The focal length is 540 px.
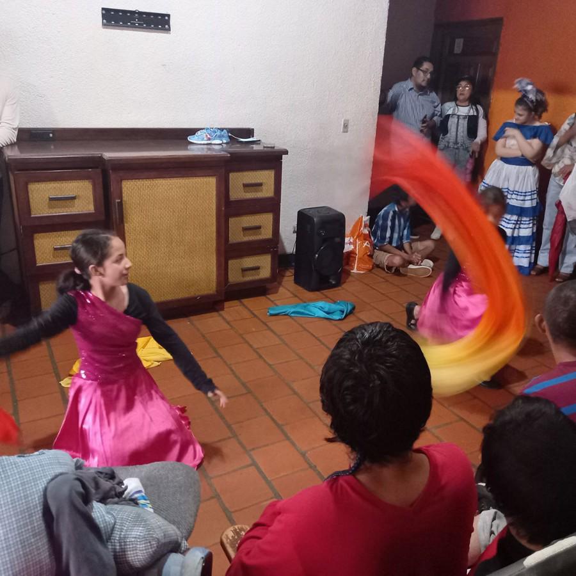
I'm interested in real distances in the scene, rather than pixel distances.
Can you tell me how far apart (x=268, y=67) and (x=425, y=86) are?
1.98 meters

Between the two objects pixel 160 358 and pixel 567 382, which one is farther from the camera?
pixel 160 358

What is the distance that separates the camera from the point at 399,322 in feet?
12.2

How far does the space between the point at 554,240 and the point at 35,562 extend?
482cm

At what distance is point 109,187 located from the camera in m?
3.22

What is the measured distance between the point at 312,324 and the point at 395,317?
0.62m

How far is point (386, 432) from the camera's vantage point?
899 mm

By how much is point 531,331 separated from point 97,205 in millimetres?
2945

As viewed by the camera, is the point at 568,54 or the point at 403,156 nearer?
the point at 403,156

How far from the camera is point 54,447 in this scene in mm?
2184

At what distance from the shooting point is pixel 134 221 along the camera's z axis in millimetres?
3297

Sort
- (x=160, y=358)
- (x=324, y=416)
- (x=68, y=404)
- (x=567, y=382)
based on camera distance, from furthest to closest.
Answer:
(x=160, y=358) → (x=324, y=416) → (x=68, y=404) → (x=567, y=382)

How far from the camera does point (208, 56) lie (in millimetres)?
3926

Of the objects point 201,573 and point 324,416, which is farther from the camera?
point 324,416

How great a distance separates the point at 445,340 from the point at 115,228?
2037 millimetres

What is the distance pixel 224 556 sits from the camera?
187 centimetres

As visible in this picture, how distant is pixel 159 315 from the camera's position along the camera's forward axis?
7.08 ft

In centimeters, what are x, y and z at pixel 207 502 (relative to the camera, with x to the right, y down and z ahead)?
(-31, 83, 208)

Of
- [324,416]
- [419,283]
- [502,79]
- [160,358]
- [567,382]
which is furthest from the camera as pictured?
[502,79]

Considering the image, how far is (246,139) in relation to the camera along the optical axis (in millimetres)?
4102

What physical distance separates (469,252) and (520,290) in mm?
294

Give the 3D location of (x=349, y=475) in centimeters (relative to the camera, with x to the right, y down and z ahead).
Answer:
(11, 32, 93)

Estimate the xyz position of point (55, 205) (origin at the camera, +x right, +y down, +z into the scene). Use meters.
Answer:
(-1.36, -0.48, 3.14)
